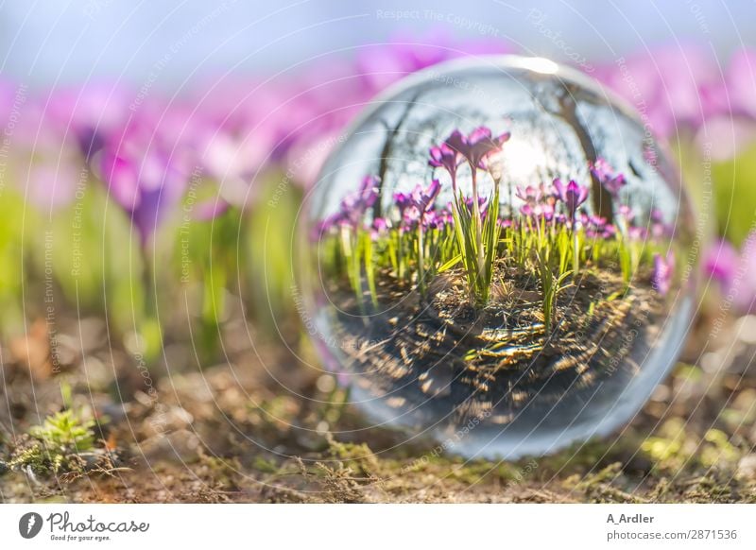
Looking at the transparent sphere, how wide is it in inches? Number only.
3.1

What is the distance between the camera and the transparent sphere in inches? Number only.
8.6

